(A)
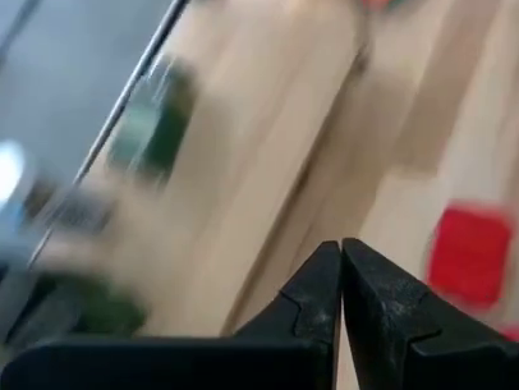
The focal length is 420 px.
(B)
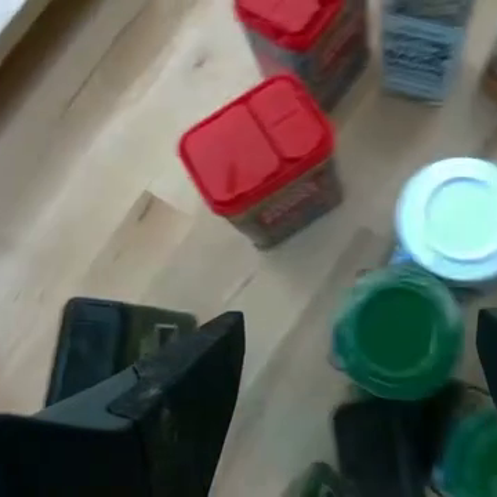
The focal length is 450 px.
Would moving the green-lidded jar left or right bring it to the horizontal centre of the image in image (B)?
left
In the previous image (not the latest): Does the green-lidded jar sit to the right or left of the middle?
left
